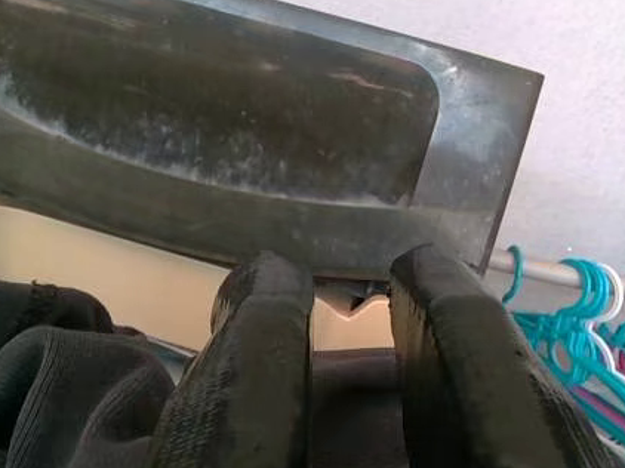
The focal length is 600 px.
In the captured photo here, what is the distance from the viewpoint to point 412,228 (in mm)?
372

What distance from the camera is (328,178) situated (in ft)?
1.294

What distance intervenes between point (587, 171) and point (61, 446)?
0.523 m

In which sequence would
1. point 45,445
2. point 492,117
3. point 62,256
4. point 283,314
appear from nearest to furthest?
point 283,314 < point 45,445 < point 492,117 < point 62,256

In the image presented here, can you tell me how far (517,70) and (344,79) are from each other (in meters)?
0.105

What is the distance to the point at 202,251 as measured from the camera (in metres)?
0.391

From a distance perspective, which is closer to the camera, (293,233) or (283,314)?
(283,314)

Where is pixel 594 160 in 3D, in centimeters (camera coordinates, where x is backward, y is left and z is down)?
(-52.6, -24.9, -6.5)

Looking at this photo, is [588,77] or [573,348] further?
[588,77]

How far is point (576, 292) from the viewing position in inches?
16.84

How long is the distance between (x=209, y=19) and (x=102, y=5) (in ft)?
0.234

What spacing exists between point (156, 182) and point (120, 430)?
0.999 feet

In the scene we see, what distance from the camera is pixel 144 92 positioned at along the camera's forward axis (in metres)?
0.399

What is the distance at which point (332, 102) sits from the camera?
38.2cm

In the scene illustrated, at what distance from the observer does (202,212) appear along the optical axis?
388 millimetres

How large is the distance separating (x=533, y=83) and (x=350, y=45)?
11.4cm

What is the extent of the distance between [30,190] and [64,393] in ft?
1.095

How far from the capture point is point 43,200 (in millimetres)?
402

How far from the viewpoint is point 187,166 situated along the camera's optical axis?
0.407 meters

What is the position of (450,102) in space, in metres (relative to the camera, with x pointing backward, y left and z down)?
(-0.364, -0.084, -0.080)

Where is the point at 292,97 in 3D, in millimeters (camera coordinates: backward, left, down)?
(-386, 13, -89)

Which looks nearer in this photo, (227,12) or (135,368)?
(135,368)

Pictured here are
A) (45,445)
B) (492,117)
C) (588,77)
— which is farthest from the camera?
(588,77)
